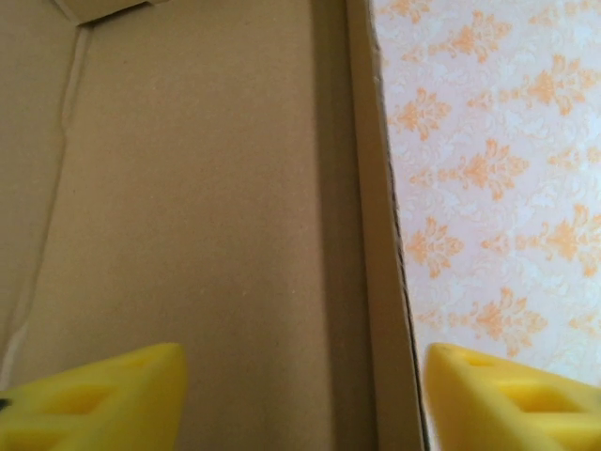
Can you tell me whether the surface at (531, 381) or the surface at (513, 223) is closer to the camera?
surface at (531, 381)
Can you tell me whether the surface at (436, 194) or the surface at (448, 409) is closer to the camera?
surface at (448, 409)
Can you tell me whether the surface at (506, 178) or the surface at (95, 400) is closer to the camera?
surface at (95, 400)
At what distance from the camera does the surface at (499, 34) appear, in cm? Just the number.
36.9
Distance between the surface at (506, 178) and the surface at (95, 400) please
Answer in cm. Just the number.
36.7
